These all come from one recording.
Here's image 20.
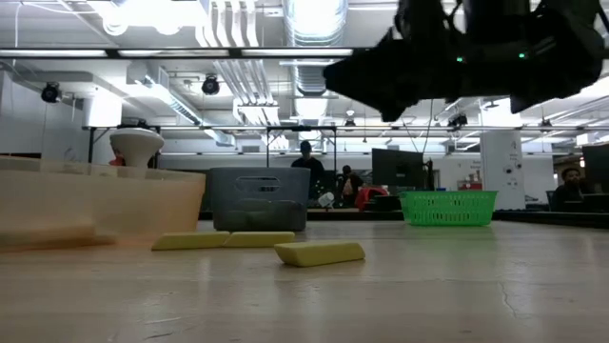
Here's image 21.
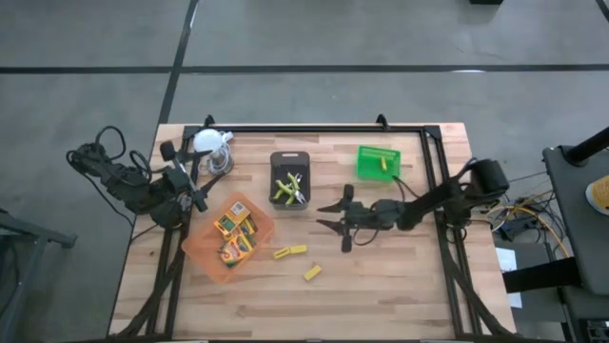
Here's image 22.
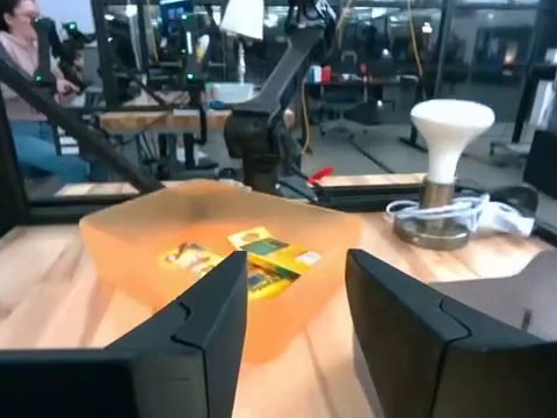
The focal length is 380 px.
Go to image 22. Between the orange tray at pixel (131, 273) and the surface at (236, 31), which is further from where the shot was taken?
the surface at (236, 31)
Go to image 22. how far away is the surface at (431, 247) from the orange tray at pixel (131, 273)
~0.36 meters
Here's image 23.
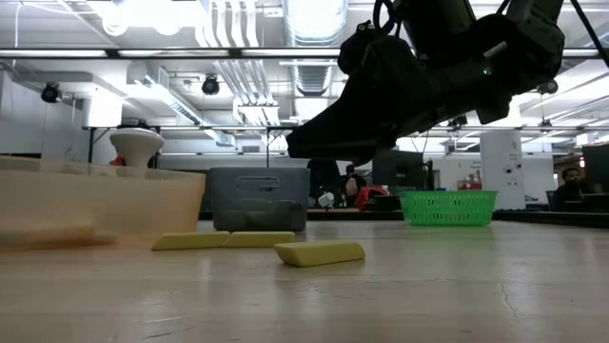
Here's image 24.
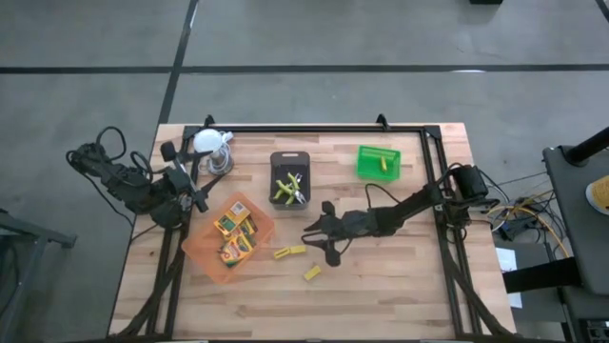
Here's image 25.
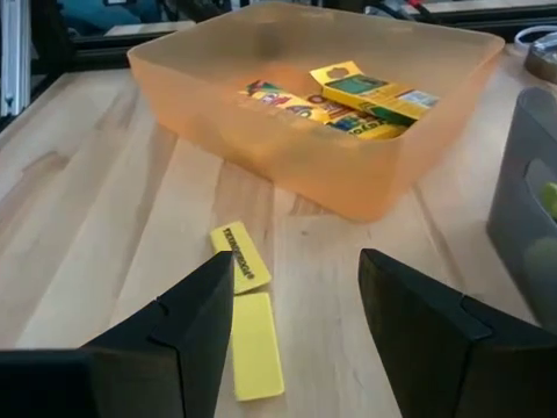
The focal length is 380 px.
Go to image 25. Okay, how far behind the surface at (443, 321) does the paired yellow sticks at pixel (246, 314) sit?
~0.12 meters
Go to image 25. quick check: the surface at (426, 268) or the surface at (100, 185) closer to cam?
the surface at (426, 268)
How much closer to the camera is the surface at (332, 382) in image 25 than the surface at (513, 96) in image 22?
4.24 meters
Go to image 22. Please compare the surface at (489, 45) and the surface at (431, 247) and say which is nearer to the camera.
the surface at (431, 247)
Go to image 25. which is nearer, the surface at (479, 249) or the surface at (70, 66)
the surface at (479, 249)
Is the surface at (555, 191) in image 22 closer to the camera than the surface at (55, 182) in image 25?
no
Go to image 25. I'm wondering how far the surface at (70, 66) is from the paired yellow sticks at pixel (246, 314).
~0.44 meters
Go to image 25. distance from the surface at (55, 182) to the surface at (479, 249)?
~0.31 meters
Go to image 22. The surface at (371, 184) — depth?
~0.70 meters
